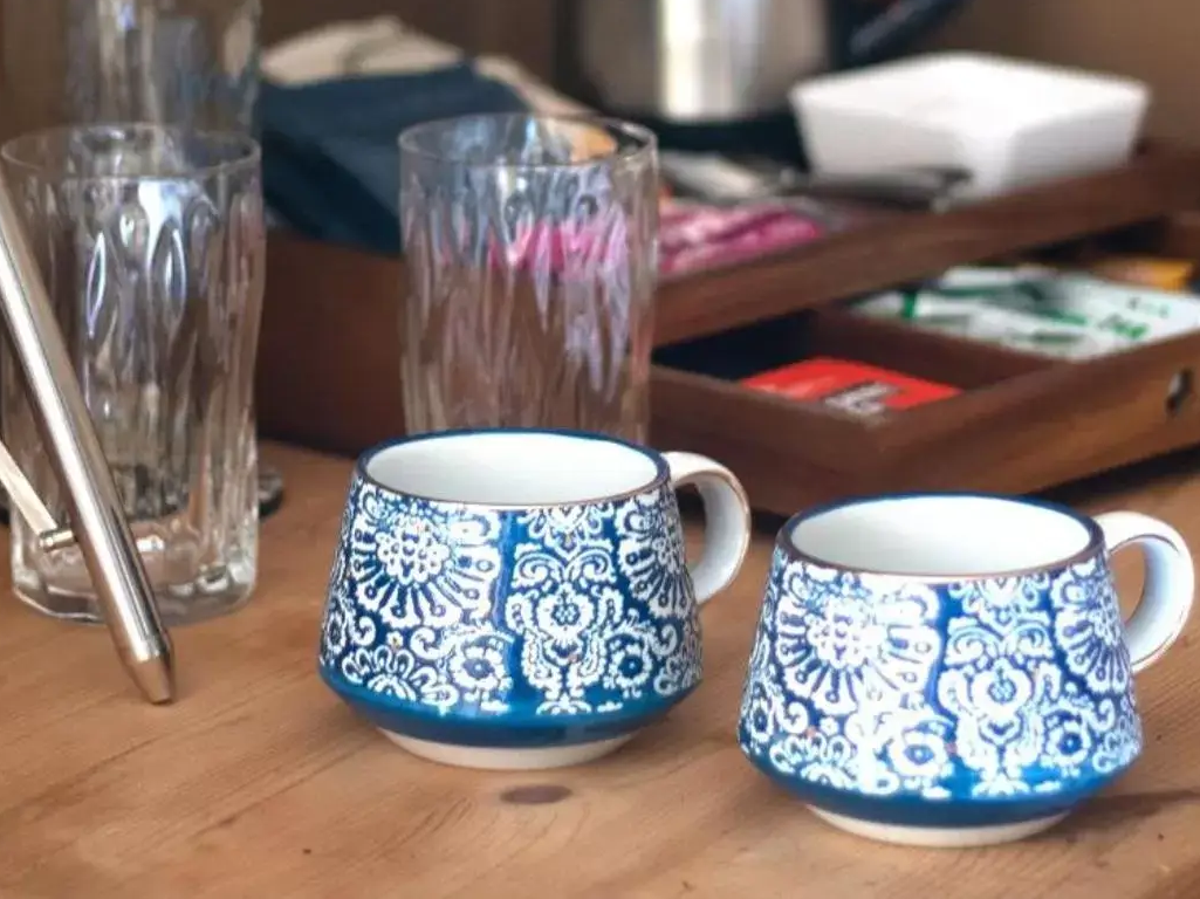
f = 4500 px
- direct distance the surface at column 360, row 131–the wooden tray at column 859, row 255 (centimetres): 18
- more distant: the blue and white patterned mug at column 953, row 663 or the textured drinking glass at column 148, row 351: textured drinking glass
- the wooden tray at column 859, row 255 camera depth (centimetres): 157
- depth of the surface at column 336, row 248 (centimetres): 155
- sensor-to-surface at column 438, row 665 distance (centimetres): 126
